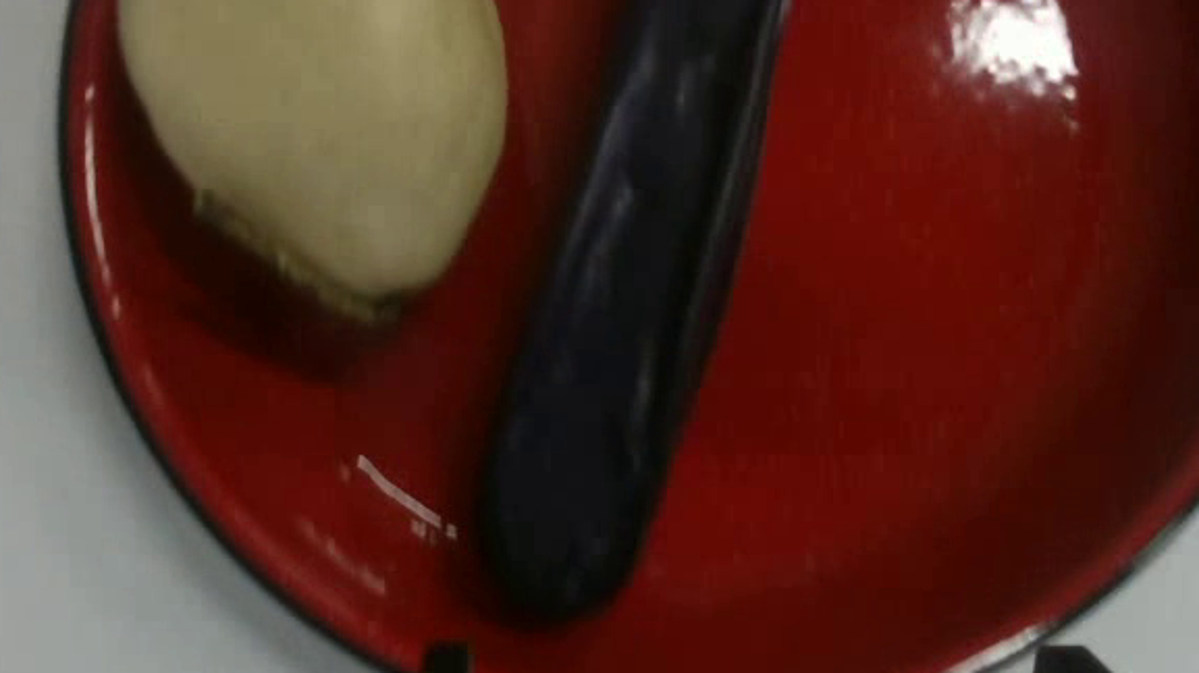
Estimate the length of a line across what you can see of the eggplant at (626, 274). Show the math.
True size: about 3.5 cm
Edge pixels: (553, 252), (724, 305)
Size in pixels = sqrt((724 - 553)^2 + (305 - 252)^2) = 179 px
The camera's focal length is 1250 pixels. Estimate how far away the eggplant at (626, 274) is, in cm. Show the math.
Distance from the camera = focal length * true size / size in pixels = 1250 * 3.5 / 179 = 24.4 cm
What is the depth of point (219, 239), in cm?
26.9
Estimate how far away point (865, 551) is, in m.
0.27
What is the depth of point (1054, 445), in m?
0.26
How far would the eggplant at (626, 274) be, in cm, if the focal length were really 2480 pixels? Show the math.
Distance from the camera = focal length * true size / size in pixels = 2480 * 3.5 / 179 = 48.5 cm
